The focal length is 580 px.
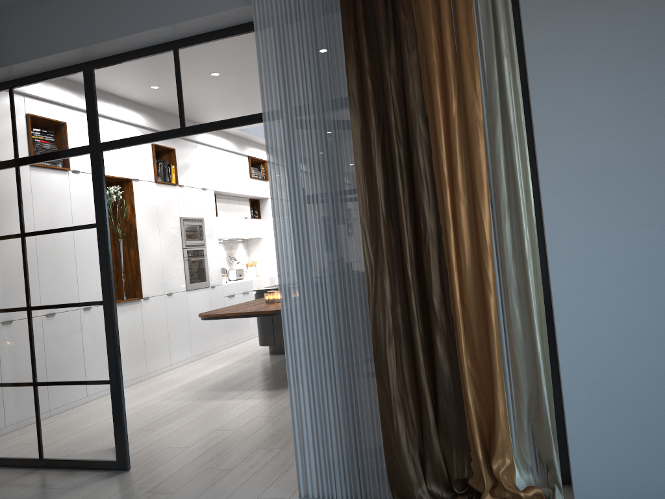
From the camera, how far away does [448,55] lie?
9.13ft

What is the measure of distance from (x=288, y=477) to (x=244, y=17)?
2.70 meters

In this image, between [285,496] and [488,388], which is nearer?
[488,388]

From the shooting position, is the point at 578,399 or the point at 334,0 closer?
the point at 578,399

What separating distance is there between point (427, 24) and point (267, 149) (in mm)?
1053

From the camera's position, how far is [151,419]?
16.3ft

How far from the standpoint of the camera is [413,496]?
2.68 meters

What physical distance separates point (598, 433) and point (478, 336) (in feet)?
2.27

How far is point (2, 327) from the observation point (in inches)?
161

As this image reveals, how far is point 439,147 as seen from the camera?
2.75m

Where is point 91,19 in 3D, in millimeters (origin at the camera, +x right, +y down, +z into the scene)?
(-1492, -1327, 3560)

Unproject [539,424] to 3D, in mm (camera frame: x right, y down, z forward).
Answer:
(950, 870, 2636)

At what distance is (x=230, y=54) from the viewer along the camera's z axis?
3502 millimetres

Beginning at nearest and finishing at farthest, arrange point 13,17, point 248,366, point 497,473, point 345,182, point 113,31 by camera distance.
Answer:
point 497,473, point 345,182, point 113,31, point 13,17, point 248,366

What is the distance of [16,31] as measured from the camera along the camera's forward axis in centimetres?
375

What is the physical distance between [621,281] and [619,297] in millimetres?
75

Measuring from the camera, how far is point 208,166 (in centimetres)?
867

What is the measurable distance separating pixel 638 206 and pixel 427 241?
3.14 feet

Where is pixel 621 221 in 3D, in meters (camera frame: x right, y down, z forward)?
(1.32, -0.06, 2.63)

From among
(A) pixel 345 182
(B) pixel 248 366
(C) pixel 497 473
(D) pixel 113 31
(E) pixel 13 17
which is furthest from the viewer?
(B) pixel 248 366

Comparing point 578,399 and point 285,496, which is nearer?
point 578,399

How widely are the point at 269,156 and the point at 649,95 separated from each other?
6.10 ft

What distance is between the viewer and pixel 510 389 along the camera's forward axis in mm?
2728
